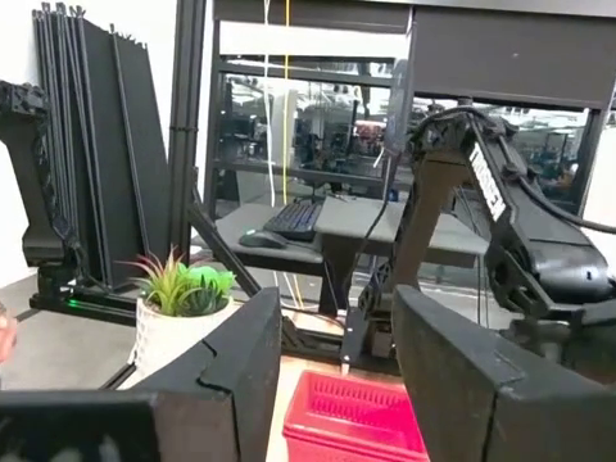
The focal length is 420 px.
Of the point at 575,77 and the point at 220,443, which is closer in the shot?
the point at 220,443

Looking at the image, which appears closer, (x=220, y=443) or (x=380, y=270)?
(x=220, y=443)

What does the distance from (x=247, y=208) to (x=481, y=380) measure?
148.9cm

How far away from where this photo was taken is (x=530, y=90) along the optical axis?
294.7cm

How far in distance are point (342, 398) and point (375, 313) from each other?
0.179 m

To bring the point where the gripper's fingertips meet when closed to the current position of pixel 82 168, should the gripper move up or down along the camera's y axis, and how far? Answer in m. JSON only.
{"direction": "up", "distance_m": 0.382}

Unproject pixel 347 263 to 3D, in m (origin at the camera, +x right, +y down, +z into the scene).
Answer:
(0.104, 0.088, 1.123)

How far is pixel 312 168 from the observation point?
350.3cm

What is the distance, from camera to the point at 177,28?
639 mm

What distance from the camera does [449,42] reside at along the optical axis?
9.501 feet

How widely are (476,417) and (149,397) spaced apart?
53mm

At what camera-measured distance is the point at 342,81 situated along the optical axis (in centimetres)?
336.9

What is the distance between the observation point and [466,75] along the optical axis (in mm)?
2933

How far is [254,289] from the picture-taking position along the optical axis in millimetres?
728

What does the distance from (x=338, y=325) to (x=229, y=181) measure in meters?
2.951

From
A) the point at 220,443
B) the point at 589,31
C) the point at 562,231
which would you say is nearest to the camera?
the point at 220,443

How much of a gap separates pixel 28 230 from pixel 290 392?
51.5cm

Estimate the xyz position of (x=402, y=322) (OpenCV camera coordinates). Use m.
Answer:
(0.022, 0.021, 0.097)

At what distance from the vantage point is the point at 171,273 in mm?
555

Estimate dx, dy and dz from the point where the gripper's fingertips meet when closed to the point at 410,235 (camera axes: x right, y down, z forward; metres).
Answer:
(0.134, -0.012, 0.477)

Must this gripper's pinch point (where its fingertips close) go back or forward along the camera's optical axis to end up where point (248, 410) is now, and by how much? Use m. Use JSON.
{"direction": "back", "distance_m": 0.043}

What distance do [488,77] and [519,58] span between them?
233mm

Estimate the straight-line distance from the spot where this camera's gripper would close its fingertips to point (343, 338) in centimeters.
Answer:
66.9

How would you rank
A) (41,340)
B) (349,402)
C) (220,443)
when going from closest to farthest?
(220,443), (349,402), (41,340)

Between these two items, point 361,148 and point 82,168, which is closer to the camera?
point 82,168

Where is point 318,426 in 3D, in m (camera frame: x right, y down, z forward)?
(0.013, 0.242, 0.514)

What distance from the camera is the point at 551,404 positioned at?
0.162 feet
